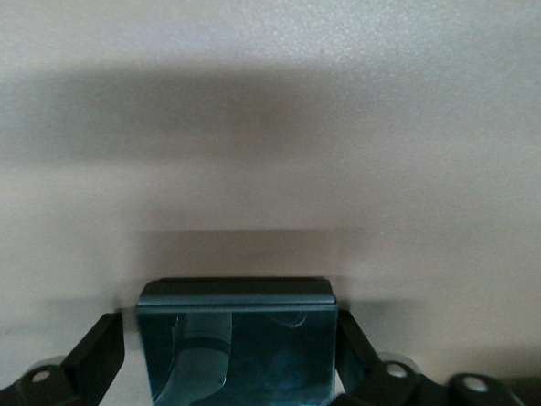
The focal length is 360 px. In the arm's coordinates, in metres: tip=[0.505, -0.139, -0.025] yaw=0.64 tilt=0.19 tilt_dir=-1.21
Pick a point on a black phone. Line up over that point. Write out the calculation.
Black phone: at (235, 343)
Where the gripper would land: (227, 318)
Offset right in the image ~ 0.007 m
Offset up in the image ~ 0.015 m (as if seen from straight overhead; perspective puts the point's pixel below the landing spot)
Image right, in the arm's axes = (cos(yaw), sin(yaw)) = (cos(0.64), sin(0.64)) = (0.802, 0.597)
Image up, in the arm's axes = (-sin(yaw), cos(yaw)) = (-0.597, 0.802)
Move = offset right * image right + offset up * image up = 0.007 * (0.802, 0.597) + 0.015 * (-0.597, 0.802) = (-0.003, 0.016) m
New position = tip + move = (0.505, -0.139) + (-0.003, 0.016) = (0.502, -0.123) m
Length of the move = sqrt((-0.003)**2 + 0.016**2) = 0.016 m
Already lined up (within 0.02 m)? 0.016 < 0.02, so yes
